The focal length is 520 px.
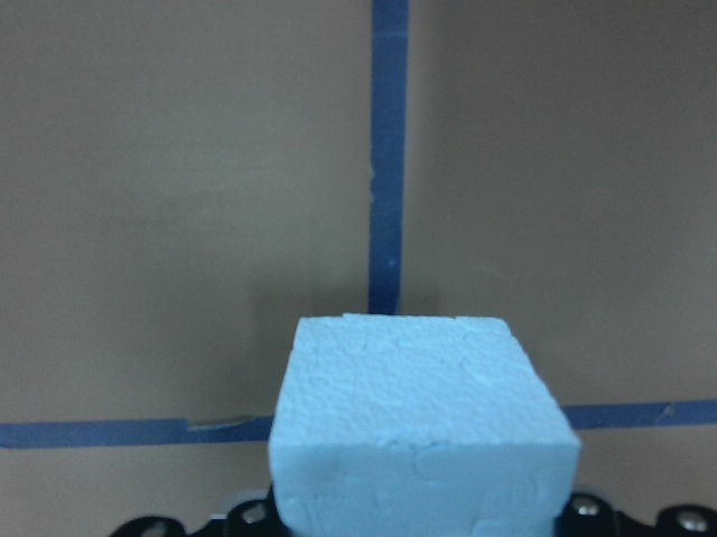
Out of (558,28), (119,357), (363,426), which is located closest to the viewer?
(363,426)

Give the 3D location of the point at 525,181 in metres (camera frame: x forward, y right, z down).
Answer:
(0.169, 0.053, -0.028)

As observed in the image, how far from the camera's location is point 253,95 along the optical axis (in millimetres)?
158

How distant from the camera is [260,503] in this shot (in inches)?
4.32

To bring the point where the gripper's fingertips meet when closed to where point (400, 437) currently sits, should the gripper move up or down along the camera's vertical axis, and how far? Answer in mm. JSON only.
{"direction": "up", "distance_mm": 21}

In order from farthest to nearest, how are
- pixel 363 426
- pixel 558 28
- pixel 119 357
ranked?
pixel 119 357
pixel 558 28
pixel 363 426

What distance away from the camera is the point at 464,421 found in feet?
0.389

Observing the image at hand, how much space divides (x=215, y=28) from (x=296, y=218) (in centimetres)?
6.1

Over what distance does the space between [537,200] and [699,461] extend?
0.422ft

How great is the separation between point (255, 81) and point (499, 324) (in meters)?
0.107

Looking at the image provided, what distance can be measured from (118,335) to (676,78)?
201 millimetres

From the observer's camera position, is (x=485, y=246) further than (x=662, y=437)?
No

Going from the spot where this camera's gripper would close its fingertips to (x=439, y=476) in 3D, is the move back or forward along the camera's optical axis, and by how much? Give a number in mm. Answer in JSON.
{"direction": "back", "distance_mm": 47}

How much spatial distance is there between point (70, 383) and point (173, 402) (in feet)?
0.118

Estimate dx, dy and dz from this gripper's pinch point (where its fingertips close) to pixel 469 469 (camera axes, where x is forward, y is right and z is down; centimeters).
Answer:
(-4.8, 1.1, -1.4)

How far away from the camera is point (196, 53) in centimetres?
15.4

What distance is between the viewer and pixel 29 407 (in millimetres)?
184

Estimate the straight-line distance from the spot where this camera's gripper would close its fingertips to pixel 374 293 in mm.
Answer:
53

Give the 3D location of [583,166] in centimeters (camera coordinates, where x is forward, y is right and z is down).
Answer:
(16.8, 7.1, -3.3)

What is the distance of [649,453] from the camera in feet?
0.661

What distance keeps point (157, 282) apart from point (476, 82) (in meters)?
0.122

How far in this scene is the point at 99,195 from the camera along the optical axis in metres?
0.164

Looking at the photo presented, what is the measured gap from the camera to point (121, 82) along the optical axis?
15.5 cm

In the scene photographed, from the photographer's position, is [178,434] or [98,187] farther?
[178,434]

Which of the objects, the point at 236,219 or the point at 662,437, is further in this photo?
the point at 662,437

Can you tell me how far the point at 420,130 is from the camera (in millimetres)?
163

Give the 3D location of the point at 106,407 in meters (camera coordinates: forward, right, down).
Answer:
(0.185, -0.092, 0.050)
